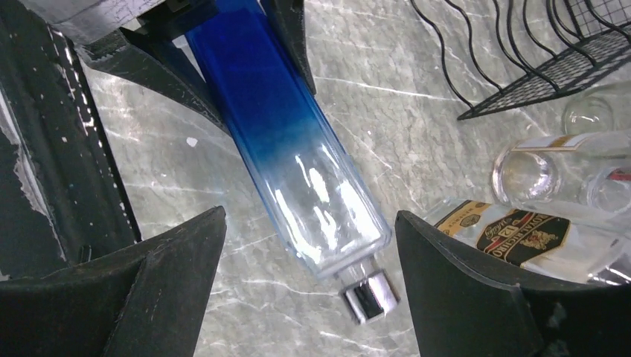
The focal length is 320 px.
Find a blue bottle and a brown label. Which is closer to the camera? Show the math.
Blue bottle: pixel (334, 230), depth ≈ 19.7 cm
Brown label: pixel (522, 236), depth ≈ 23.5 cm
Compare the depths: 19.7 < 23.5
Closer: blue bottle
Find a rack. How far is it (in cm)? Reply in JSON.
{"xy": [590, 22], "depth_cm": 38.6}
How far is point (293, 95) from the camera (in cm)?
21.1
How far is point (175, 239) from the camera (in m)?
0.102
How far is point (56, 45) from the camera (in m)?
0.288
